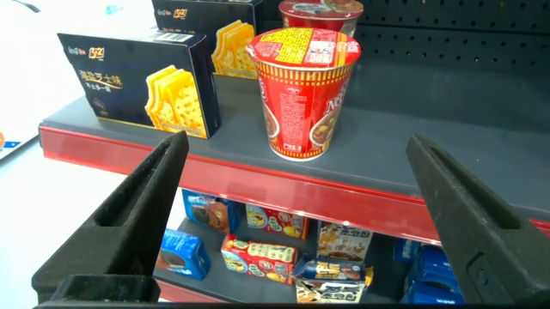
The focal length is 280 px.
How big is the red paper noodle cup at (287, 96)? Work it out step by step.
Physical size ≈ 11.4 cm
Endpoints: (271, 147), (311, 28)
Size in pixels = sqrt((311 - 271)^2 + (147 - 28)^2) = 126 px
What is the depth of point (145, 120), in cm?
30.6
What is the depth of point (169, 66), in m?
0.253
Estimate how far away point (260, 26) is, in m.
0.362
